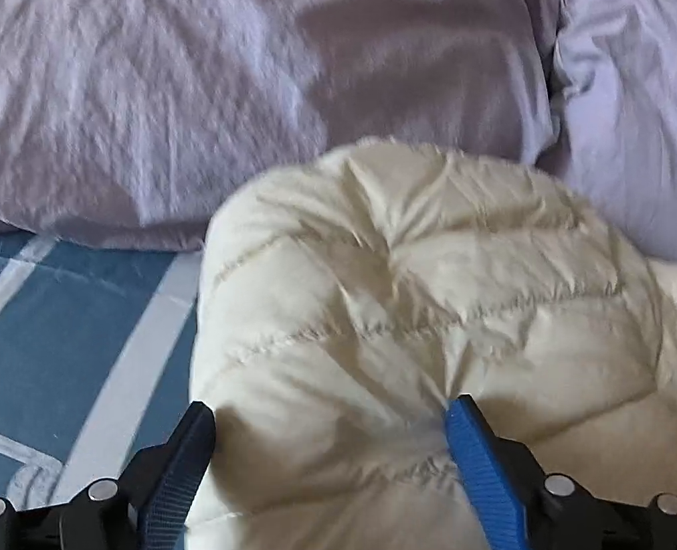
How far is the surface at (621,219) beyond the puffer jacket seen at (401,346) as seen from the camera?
15.3 cm.
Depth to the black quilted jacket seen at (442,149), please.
This photo doesn't show any black quilted jacket.
